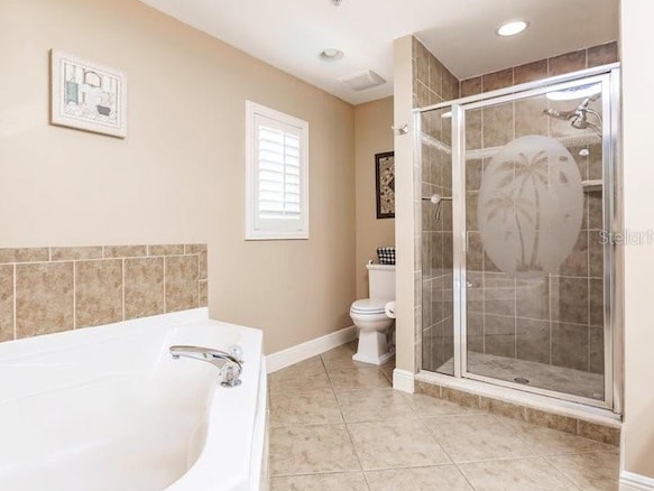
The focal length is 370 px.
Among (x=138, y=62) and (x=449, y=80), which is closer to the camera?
(x=138, y=62)

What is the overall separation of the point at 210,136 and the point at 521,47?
88.8 inches

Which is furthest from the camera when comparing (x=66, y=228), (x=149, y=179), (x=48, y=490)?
(x=149, y=179)

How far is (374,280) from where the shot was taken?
3278 millimetres

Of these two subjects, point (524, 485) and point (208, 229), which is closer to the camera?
point (524, 485)

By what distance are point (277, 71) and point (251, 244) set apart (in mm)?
1389

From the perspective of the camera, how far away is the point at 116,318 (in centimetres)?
188

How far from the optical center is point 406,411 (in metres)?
2.15

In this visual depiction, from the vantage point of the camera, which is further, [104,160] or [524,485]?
[104,160]

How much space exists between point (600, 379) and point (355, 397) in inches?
53.3

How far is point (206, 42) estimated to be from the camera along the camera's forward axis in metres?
2.34

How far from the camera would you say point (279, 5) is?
2.04 meters

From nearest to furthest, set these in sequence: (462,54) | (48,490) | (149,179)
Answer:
(48,490), (149,179), (462,54)

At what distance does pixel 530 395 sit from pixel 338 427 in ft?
3.57

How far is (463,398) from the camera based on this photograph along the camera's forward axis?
222cm

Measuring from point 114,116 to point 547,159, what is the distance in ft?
7.84

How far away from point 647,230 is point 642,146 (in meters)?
0.32

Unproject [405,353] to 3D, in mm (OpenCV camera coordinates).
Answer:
(525, 724, 2468)

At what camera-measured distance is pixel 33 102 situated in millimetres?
1619

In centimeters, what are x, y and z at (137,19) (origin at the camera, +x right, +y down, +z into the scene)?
(-105, -125, 199)

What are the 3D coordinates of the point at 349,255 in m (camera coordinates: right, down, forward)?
(0.22, 0.09, 3.62)

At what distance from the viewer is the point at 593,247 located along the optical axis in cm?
195

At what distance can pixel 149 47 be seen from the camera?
2044 mm
